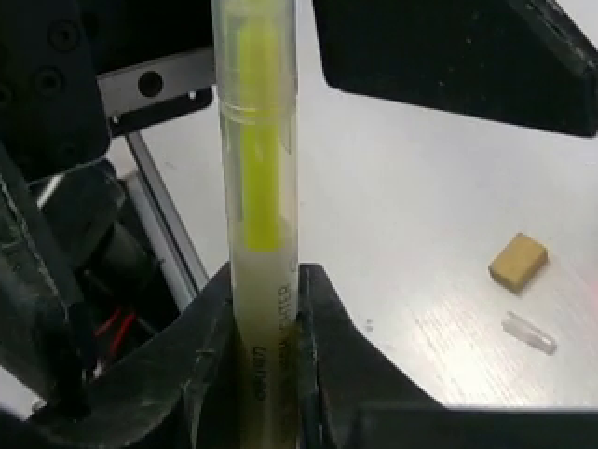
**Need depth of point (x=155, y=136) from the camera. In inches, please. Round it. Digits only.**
26

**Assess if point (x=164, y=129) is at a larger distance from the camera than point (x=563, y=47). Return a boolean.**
true

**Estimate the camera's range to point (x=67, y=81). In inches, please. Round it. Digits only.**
6

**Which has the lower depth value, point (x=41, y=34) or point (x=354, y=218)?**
point (x=41, y=34)

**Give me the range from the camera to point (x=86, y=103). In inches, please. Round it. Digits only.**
6

